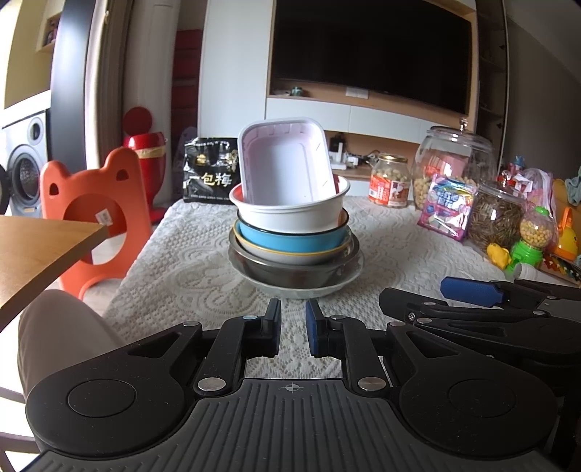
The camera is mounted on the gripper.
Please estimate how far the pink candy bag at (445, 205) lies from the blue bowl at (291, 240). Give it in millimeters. 464 mm
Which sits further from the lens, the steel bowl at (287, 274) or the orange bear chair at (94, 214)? The orange bear chair
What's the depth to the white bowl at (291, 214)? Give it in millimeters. 281 mm
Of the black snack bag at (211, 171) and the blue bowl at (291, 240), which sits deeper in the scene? The black snack bag
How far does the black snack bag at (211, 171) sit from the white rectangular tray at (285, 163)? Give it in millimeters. 309 mm
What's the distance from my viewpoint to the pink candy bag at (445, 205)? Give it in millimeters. 566 mm
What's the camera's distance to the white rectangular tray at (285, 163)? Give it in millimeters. 377 mm
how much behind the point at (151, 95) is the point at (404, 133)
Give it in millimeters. 404 mm
